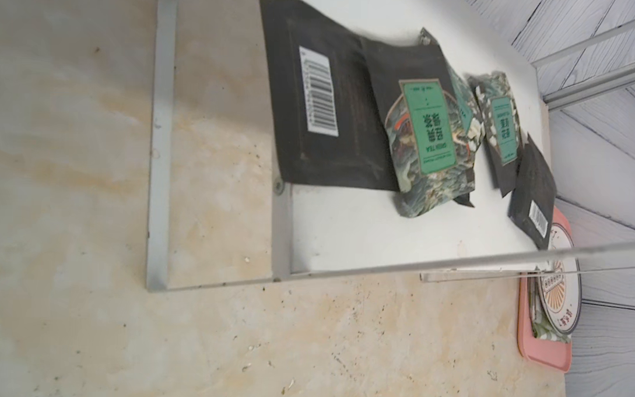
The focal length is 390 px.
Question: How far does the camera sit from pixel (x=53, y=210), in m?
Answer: Around 0.272 m.

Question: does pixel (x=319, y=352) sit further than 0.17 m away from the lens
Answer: Yes.

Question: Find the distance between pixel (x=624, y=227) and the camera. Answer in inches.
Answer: Around 26.1 in.

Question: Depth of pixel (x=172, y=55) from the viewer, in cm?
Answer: Around 32.6 cm.

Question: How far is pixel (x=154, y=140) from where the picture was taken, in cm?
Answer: Around 30.9 cm.

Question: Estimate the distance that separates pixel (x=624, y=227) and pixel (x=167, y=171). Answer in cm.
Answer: Around 79.7 cm.

